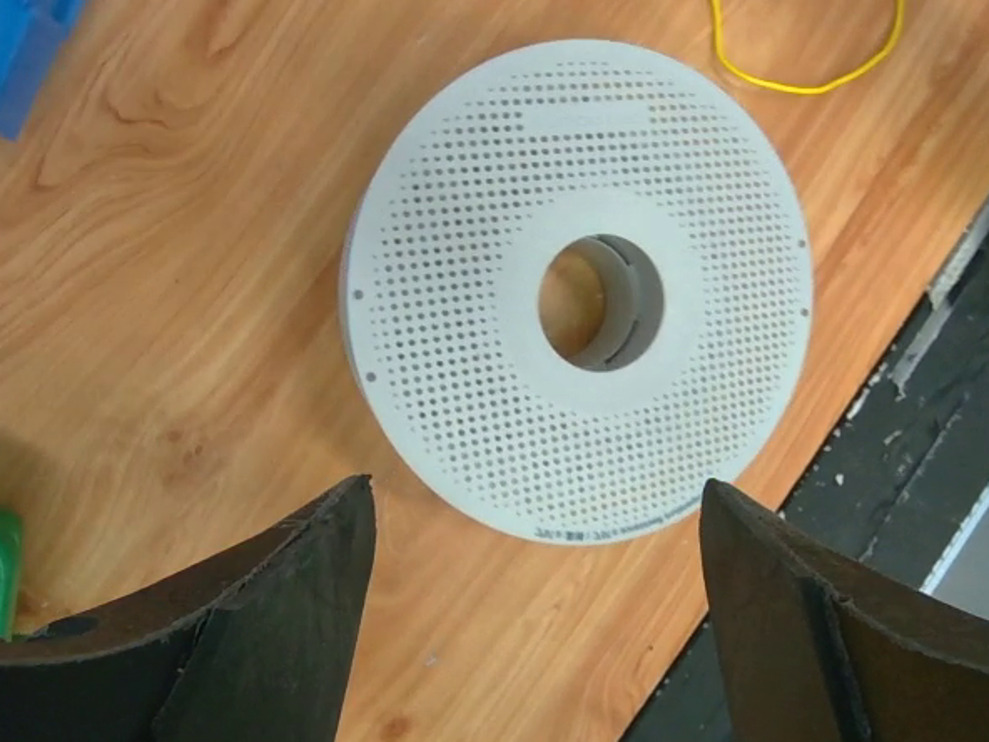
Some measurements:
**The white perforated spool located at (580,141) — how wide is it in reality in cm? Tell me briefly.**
Something like 20 cm.

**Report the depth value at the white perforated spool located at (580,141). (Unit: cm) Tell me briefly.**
About 28 cm.

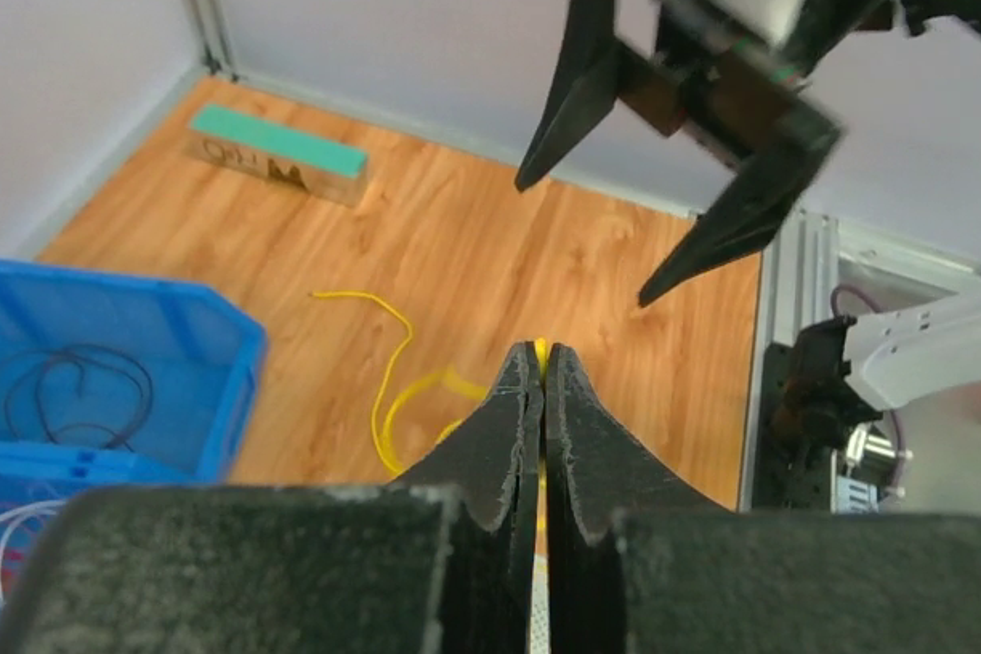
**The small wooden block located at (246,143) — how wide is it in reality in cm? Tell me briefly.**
Something like 6 cm.

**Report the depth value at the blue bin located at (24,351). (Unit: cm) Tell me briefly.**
About 60 cm.

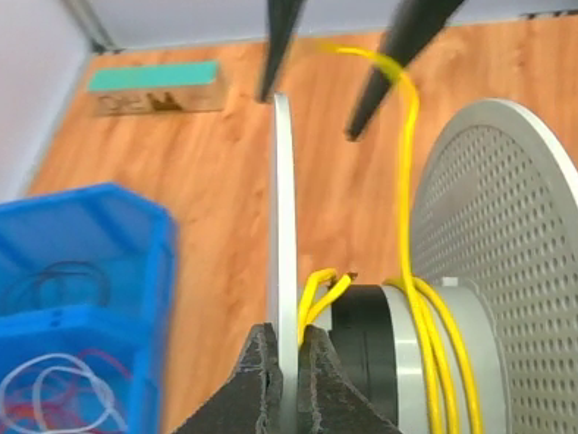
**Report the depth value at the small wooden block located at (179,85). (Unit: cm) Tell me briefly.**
About 81 cm.

